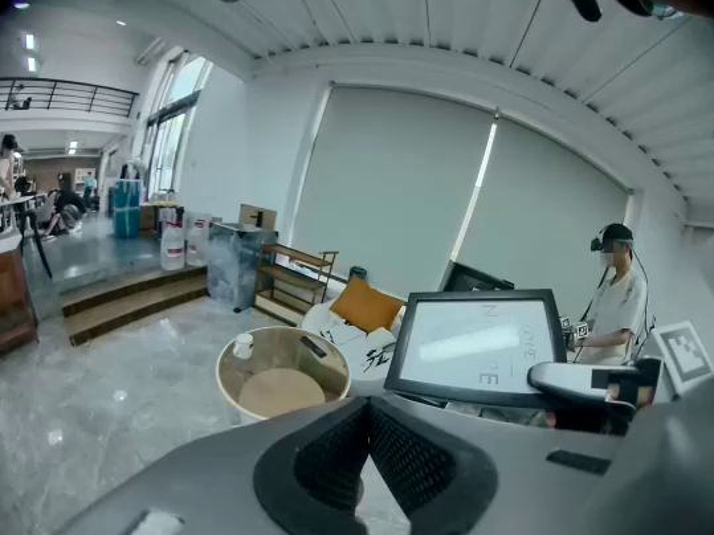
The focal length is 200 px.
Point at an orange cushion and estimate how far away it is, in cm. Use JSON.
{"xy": [370, 310], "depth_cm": 172.6}
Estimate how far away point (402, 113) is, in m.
1.52
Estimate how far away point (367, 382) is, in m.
1.27
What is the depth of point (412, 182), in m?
1.70
